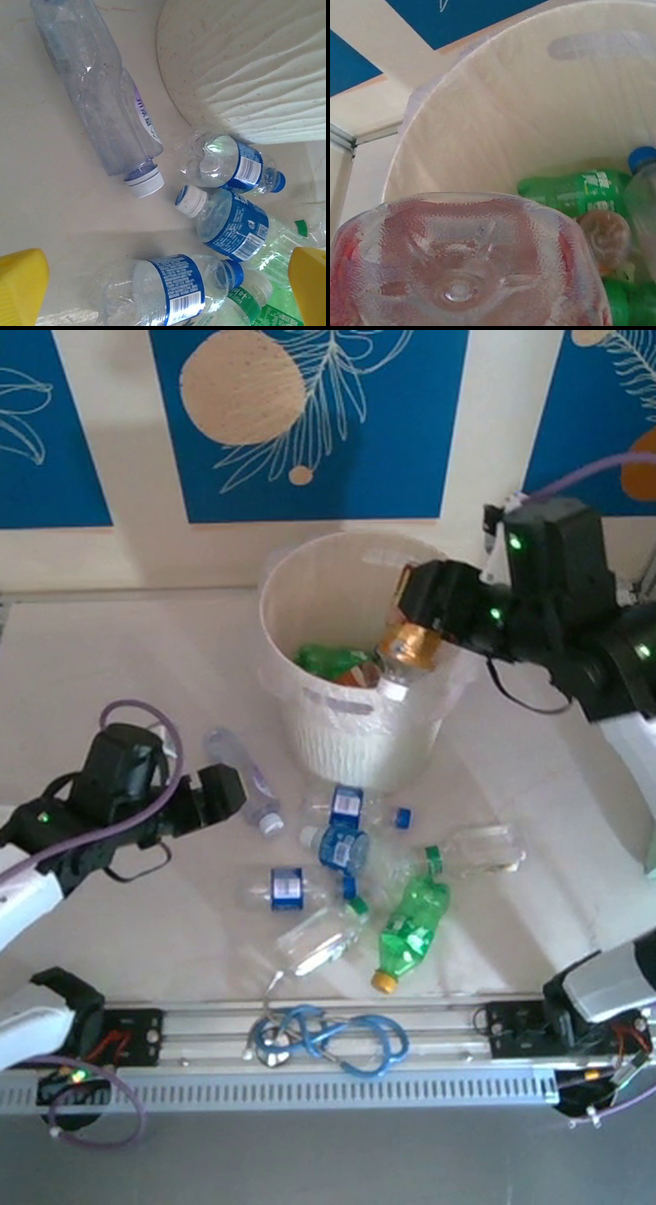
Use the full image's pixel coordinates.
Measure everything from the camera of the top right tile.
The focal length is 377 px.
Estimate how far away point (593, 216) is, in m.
0.35
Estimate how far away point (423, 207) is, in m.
0.08
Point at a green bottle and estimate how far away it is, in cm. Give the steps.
Position in the image: (574, 189)
Edge pixels: (518, 193), (622, 193)
Apparent span = 622 - 518 = 104 px
True span ≈ 10.9 cm
Distance from the camera = focal length * true span / apparent span = 377 * 10.9 / 104 = 39.5 cm
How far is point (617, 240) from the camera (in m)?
0.33
